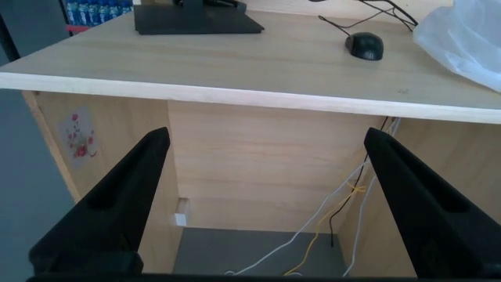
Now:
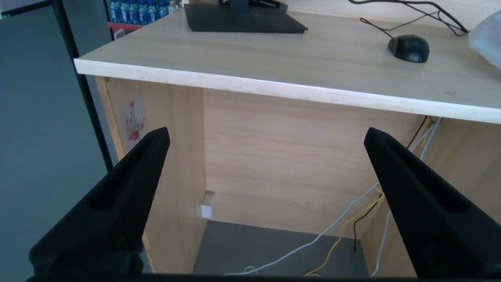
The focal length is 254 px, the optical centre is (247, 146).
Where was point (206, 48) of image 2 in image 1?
[150, 54]
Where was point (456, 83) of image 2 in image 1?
[407, 80]
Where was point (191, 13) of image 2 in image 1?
[140, 15]
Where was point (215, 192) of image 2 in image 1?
[189, 198]
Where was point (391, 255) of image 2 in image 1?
[365, 247]
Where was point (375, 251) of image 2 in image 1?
[351, 244]
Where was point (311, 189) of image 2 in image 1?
[286, 189]
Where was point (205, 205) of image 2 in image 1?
[179, 213]
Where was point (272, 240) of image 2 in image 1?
[250, 242]
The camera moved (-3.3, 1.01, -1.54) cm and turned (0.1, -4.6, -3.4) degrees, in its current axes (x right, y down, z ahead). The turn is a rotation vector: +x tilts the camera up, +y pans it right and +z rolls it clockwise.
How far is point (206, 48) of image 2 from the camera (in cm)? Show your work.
In image 1: (150, 54)
Lens distortion: small
Without the rotation = (150, 54) rotated by (-0.1, 4.6, 3.4) degrees = (178, 52)
Parallax in x = 178 - 206 = -28 px
Pixels from centre = 178 - 247 = -69 px
Depth = (focal length * move right - pixels from centre * move ahead) / parallax = (254 * (-3.3) - (-69) * (-1.54)) / (-28) = (-838.2 - 106.26) / (-28) = -944.46 / (-28) = 33.7 cm
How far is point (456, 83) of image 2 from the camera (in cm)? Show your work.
In image 1: (407, 80)
Lens distortion: too large to triangulate
Depth ~ 32.1 cm
